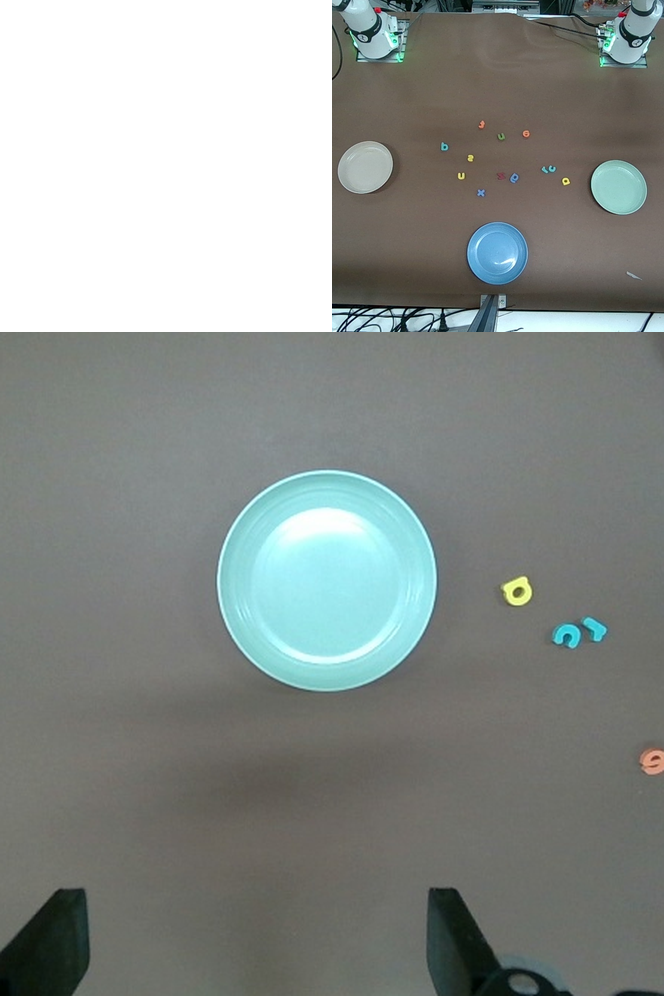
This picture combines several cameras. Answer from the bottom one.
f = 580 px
- what's the side-to-side gap from the fingers to the green plate at pixel [325, 582]
[inches] Reply in plain English.
- With respect to the gripper tips, the lateral displacement of the green plate at pixel [325, 582] is 1.5 in to the right.
- How far must the jaws travel forward to reach the level of the green plate at pixel [325, 582] (inches)? Reply in plain English.
- The forward offset of the green plate at pixel [325, 582] from the gripper's fingertips along the tool axis is 15.2 in.
- As the gripper's camera sees it, which way, up or down, to aim at the green plate at pixel [325, 582]? Reply in plain English.
- Seen from the hand camera, aiming at the green plate at pixel [325, 582] calls for a shift up.
